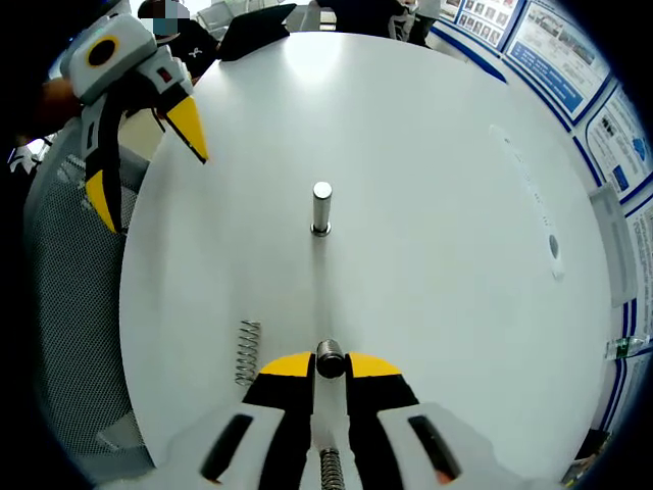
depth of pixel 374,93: 0.25 m
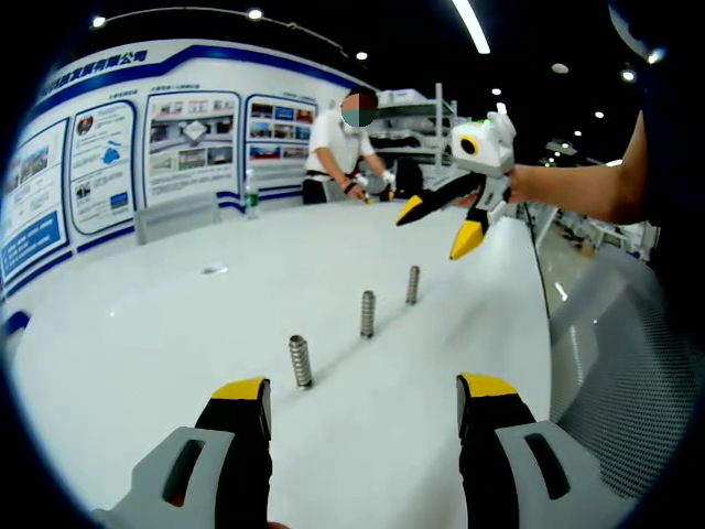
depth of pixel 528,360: 0.21 m
